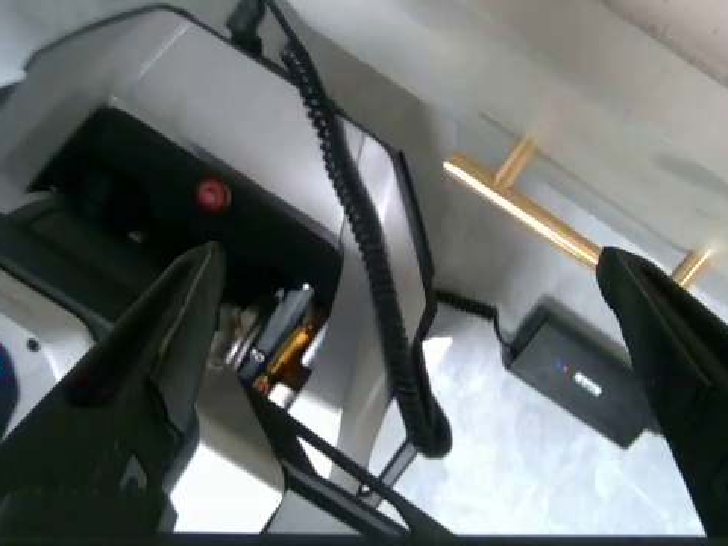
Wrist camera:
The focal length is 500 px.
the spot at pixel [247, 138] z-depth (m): 0.468
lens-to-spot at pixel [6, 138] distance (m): 0.484
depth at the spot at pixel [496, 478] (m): 0.782
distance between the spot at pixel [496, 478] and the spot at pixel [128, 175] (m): 0.678
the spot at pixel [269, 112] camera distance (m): 0.458
